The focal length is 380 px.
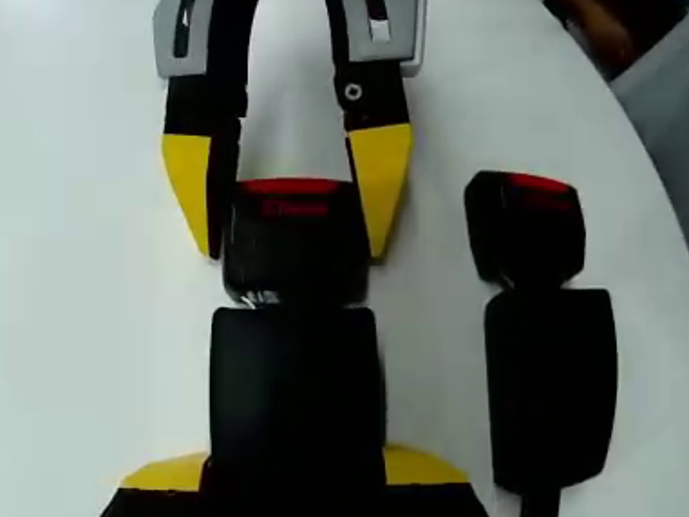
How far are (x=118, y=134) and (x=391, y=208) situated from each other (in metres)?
0.15

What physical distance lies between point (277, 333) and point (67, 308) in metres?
0.10

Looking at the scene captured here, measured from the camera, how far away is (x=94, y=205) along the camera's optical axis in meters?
0.15

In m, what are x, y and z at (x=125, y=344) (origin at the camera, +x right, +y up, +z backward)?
(-0.084, -0.033, -0.128)

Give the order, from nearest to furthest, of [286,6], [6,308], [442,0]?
[6,308] < [286,6] < [442,0]

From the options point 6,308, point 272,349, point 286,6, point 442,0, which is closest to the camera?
point 272,349

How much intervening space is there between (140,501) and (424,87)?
0.23m

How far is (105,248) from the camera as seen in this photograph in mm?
144

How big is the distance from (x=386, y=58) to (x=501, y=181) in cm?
6.7

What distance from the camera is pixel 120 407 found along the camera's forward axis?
118 mm

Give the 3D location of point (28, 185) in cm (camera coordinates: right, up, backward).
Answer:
(-17.0, 4.2, -15.4)

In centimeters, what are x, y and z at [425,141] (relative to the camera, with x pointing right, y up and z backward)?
(4.2, 5.8, -18.4)

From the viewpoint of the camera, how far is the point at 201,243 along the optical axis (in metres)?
0.14

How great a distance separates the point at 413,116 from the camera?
19.1cm

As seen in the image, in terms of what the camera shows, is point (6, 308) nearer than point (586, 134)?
Yes

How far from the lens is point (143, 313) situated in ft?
0.44

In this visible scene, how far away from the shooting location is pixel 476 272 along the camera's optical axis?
15.6cm

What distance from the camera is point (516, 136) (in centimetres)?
19.6

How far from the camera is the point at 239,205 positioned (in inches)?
4.98

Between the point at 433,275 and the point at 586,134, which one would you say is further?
the point at 586,134

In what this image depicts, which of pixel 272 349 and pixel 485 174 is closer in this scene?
pixel 272 349

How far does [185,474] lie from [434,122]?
0.19 metres

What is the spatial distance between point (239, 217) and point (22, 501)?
15.3 centimetres
